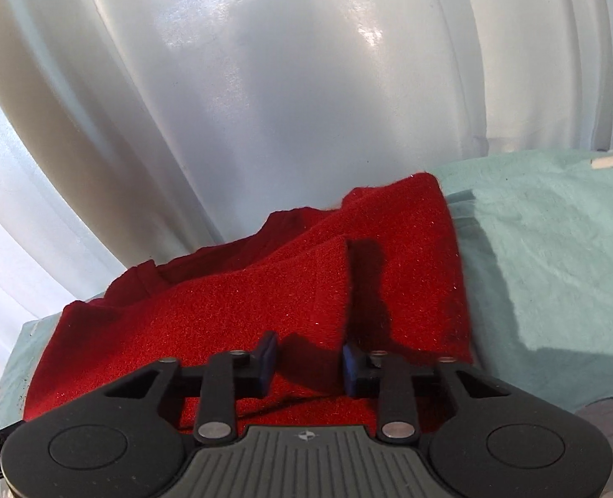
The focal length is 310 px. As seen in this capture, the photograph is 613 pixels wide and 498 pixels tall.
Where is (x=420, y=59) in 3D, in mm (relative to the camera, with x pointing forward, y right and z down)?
(248, 110, -186)

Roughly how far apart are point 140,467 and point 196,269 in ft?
0.916

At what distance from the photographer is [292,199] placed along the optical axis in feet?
1.181

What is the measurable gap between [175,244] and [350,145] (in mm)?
251

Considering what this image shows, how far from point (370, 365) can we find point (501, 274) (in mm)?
129

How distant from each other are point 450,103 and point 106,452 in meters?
0.358

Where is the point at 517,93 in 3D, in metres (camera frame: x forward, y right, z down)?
(0.251, 0.228, -0.174)

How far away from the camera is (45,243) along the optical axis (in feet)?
1.177

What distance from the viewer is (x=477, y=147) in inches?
12.15

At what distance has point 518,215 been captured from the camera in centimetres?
19.4

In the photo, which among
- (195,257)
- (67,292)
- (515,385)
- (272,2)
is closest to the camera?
(515,385)

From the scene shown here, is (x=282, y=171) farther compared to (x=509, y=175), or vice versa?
(x=282, y=171)

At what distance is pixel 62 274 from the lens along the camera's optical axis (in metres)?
0.403

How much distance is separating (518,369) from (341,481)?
0.434 ft

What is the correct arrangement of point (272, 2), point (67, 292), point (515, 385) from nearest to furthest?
point (515, 385) → point (272, 2) → point (67, 292)

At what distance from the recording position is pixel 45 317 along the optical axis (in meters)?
0.481

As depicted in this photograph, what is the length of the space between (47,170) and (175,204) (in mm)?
181

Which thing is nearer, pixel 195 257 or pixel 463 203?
pixel 463 203

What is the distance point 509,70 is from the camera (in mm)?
236

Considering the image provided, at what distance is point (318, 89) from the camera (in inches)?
10.85

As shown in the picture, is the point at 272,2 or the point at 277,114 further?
the point at 277,114

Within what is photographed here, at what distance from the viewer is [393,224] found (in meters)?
0.197

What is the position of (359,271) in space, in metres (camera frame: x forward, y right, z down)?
(0.166, 0.028, 0.012)
